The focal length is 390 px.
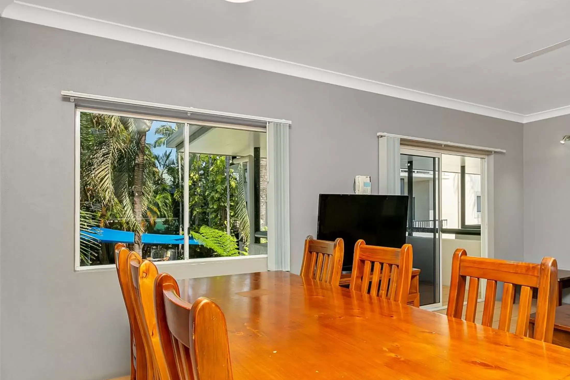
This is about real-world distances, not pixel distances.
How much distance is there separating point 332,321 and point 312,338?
21cm

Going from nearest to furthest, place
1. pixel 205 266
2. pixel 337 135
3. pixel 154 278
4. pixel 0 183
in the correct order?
pixel 154 278 < pixel 0 183 < pixel 205 266 < pixel 337 135

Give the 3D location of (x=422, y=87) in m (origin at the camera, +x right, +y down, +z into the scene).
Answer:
(1.50, -1.11, 4.24)

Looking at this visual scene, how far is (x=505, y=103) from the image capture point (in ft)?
15.6

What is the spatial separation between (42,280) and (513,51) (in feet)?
13.2

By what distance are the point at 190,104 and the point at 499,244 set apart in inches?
166

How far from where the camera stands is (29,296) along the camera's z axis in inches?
107

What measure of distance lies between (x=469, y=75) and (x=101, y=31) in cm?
327

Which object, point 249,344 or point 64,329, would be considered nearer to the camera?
point 249,344

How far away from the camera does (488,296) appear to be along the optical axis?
1.45 meters

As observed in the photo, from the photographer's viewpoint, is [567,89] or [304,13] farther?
[567,89]

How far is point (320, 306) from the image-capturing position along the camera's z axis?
1662 mm

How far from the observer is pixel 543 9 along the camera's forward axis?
8.53ft

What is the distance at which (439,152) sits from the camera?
15.5ft

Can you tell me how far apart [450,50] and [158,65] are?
7.80 feet

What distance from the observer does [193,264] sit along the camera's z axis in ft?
10.7

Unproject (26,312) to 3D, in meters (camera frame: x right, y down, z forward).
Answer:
(-1.73, 0.83, 2.69)

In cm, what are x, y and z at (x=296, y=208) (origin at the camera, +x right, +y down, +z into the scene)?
(11, 18, 364)

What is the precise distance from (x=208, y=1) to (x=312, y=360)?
7.88 ft

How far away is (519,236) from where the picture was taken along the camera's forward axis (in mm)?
5194

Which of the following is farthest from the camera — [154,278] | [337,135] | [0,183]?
[337,135]

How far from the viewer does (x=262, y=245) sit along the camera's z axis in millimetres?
3679
